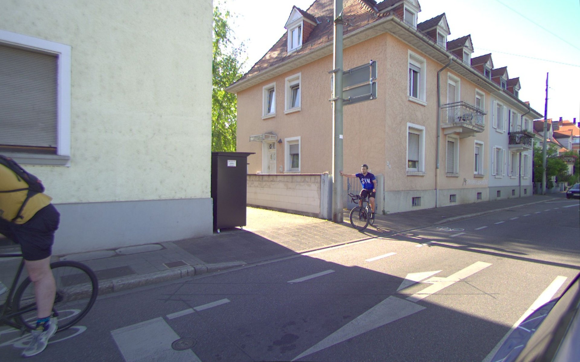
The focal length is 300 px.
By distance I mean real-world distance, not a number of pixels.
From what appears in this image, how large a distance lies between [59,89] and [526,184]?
32.7 meters

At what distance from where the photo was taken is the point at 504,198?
21.5 meters

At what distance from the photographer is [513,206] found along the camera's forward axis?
54.3 ft

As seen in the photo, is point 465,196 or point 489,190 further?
point 489,190

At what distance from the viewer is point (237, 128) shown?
2093 cm

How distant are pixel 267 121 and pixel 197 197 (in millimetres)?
11889

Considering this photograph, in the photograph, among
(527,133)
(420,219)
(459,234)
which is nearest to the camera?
(459,234)

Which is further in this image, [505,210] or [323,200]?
[505,210]

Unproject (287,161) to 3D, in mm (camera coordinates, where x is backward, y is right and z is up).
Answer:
(-16888, 92, 881)

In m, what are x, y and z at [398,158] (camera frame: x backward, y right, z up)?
(-12.74, 4.78, 0.77)

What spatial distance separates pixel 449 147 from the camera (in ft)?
53.5

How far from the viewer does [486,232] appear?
8575mm

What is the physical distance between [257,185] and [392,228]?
20.1ft

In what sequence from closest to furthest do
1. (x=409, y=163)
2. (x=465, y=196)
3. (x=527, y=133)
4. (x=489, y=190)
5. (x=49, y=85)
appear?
(x=49, y=85) → (x=409, y=163) → (x=465, y=196) → (x=489, y=190) → (x=527, y=133)

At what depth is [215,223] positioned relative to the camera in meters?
7.44

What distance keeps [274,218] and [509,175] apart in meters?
22.4

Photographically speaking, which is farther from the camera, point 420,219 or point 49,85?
point 420,219

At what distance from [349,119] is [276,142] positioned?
531 cm

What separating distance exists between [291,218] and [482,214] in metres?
9.36

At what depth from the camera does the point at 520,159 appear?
82.7ft

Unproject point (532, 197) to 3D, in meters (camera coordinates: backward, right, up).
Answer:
(-23.22, 19.09, -1.49)

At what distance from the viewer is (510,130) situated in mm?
23241

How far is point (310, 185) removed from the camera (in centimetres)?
1056
